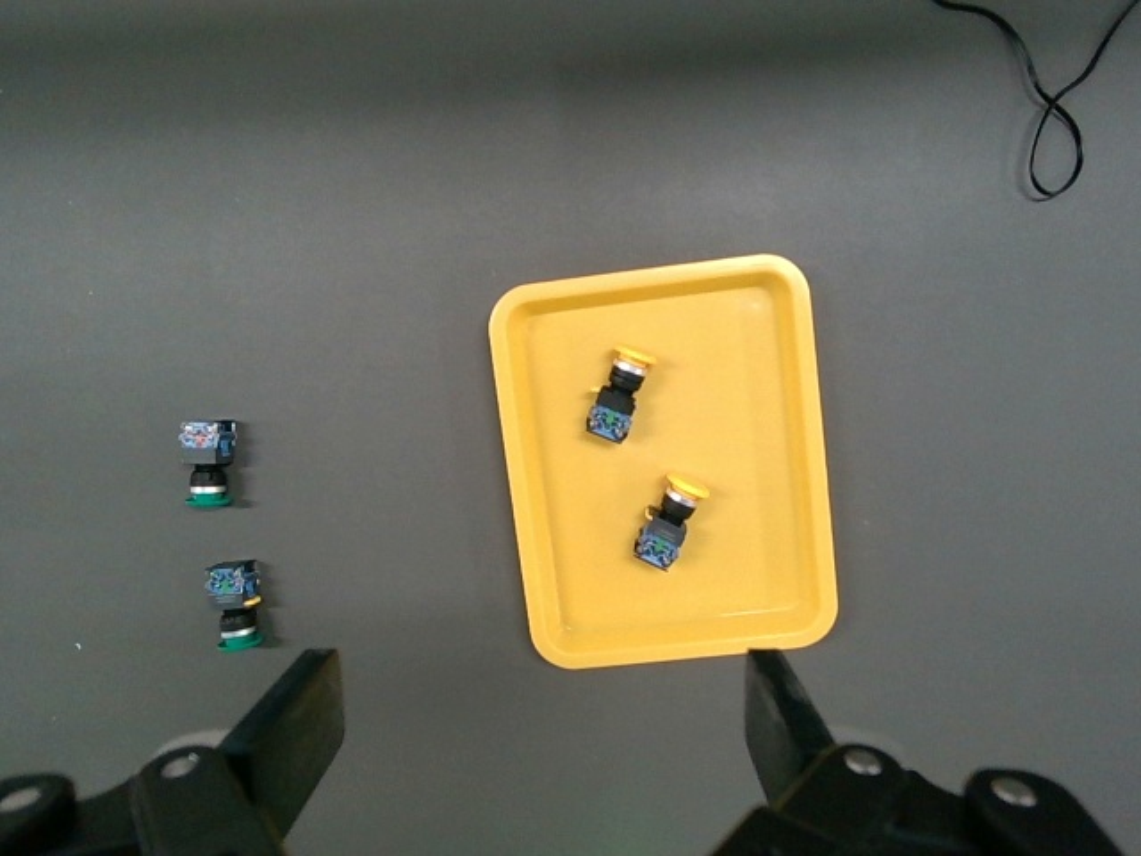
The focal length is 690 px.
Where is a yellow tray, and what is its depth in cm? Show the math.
Pixel: (726, 414)
Edge pixels: (644, 270), (687, 656)
Size in pixels = √((687 - 644)² + (656 - 270)²) = 388 px
Actual size ≈ 33.8 cm
Depth = focal length · actual size / size in pixels = 690 · 33.8 / 388 = 60.1 cm
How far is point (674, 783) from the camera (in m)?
0.64
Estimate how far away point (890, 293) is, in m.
0.59
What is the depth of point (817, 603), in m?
0.60
